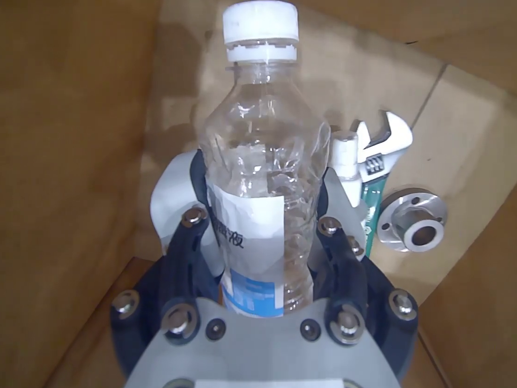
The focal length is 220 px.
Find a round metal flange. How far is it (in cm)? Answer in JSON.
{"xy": [414, 220], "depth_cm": 16.5}
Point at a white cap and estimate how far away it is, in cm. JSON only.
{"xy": [261, 24], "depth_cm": 8.6}
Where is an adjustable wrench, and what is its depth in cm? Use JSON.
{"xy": [380, 143], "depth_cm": 15.8}
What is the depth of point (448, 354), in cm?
18.2
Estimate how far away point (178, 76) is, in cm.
14.6
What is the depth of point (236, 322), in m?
0.059
